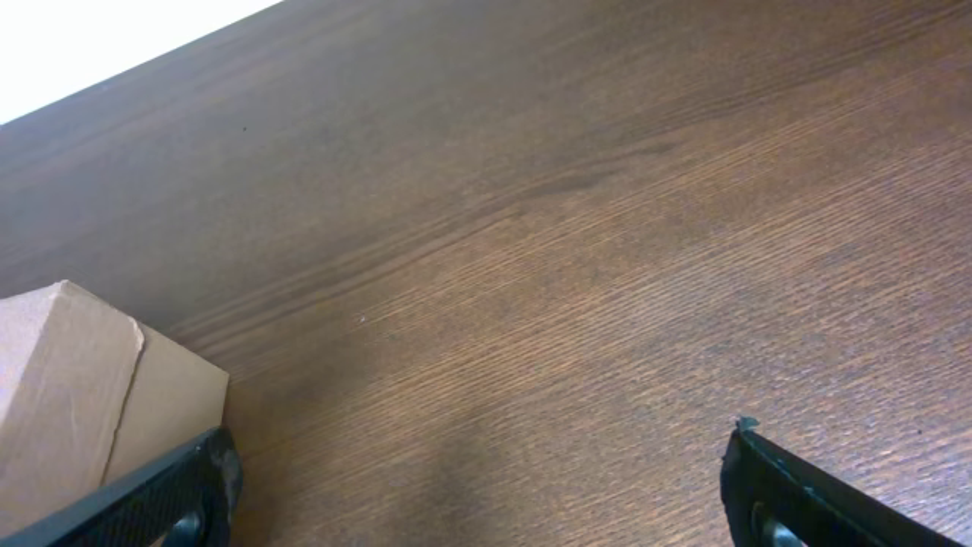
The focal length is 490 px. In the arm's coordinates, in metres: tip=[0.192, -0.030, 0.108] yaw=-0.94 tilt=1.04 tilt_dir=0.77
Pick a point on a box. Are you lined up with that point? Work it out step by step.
Box: at (110, 394)
Going straight down, the gripper lands at: (552, 530)
Error right in the picture ~ -0.168 m
Error up in the picture ~ 0.045 m
Picture right, in the arm's axes = (cos(yaw), sin(yaw)) = (cos(-0.94), sin(-0.94)) = (0.590, -0.808)
Picture up, in the arm's axes = (-sin(yaw), cos(yaw)) = (0.808, 0.590)
Move = error right * picture right + error up * picture up = -0.168 * (0.590, -0.808) + 0.045 * (0.808, 0.590) = (-0.063, 0.162) m
Target = tip + move = (0.192, -0.030) + (-0.063, 0.162) = (0.129, 0.132) m
Length of the move = sqrt((-0.063)**2 + 0.162**2) = 0.174 m
Lined up (within 0.02 m)? 0.174 >= 0.02, so no
